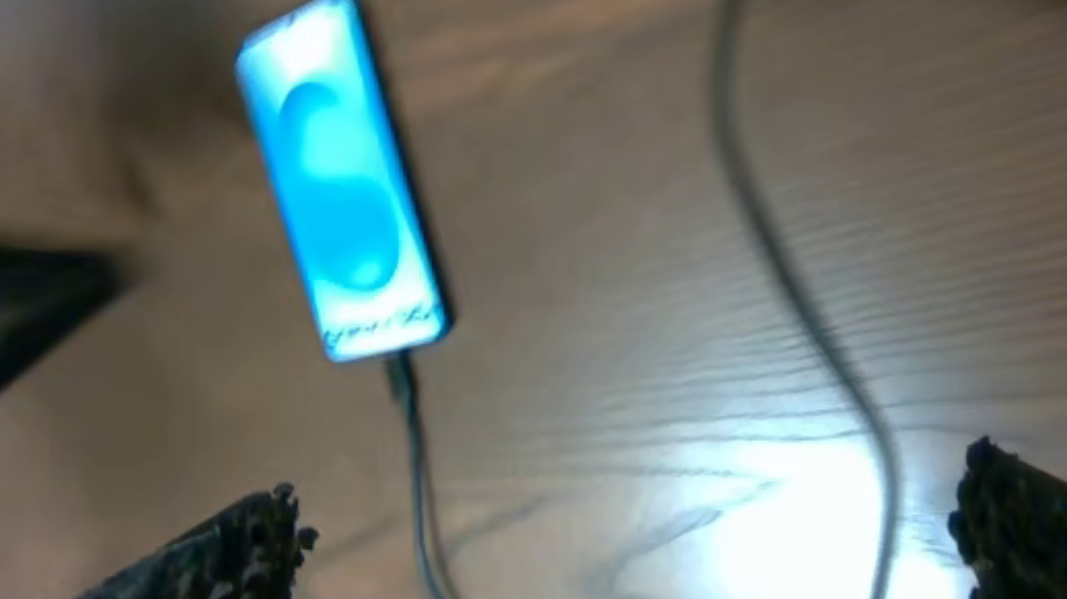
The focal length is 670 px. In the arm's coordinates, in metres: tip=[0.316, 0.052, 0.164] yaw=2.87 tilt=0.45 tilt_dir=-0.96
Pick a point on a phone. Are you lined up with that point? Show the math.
Phone: pixel (305, 68)
Where the gripper would land: (758, 315)
Error right in the image: about -0.200 m
Error up in the image: about 0.099 m
Image right, in the arm's axes = (cos(yaw), sin(yaw)) = (cos(2.87), sin(2.87)) = (-0.963, 0.268)
Image up, in the arm's axes = (-sin(yaw), cos(yaw)) = (-0.268, -0.963)
Move = error right * image right + error up * image up = -0.200 * (-0.963, 0.268) + 0.099 * (-0.268, -0.963) = (0.166, -0.149) m
Target = tip + move = (0.316, 0.052) + (0.166, -0.149) = (0.482, -0.097) m
Distance to move = sqrt(0.166^2 + (-0.149)^2) = 0.223 m
Lined up (within 0.02 m)? 0.223 >= 0.02, so no
